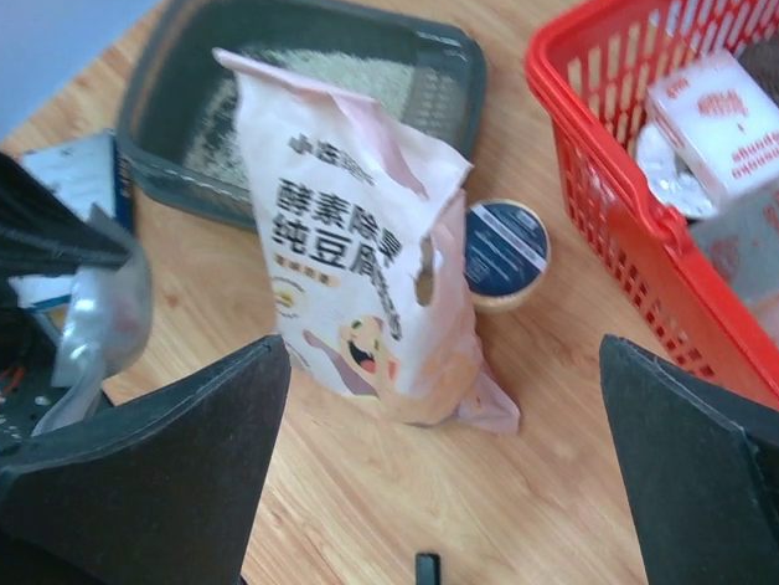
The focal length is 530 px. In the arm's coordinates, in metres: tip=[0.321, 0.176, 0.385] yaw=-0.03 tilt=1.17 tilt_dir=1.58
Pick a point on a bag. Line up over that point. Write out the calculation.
Bag: pixel (356, 194)
Spot straight below the gripper: (482, 415)
Offset right in the image ≈ -0.073 m
Offset up in the image ≈ 0.138 m
Image right, in the arm's axes = (cos(yaw), sin(yaw)) = (cos(-0.03), sin(-0.03)) = (1.000, -0.030)
Image up, in the arm's axes = (-sin(yaw), cos(yaw)) = (0.030, 1.000)
Move = offset right × image right + offset up × image up = -0.073 × (1.000, -0.030) + 0.138 × (0.030, 1.000) = (-0.069, 0.140) m
New position = tip + move = (0.321, 0.176) + (-0.069, 0.140) = (0.252, 0.316) m
Length of the move = √((-0.069)² + 0.140²) = 0.156 m
Already lined up (within 0.02 m)? 0.156 ≥ 0.02, so no
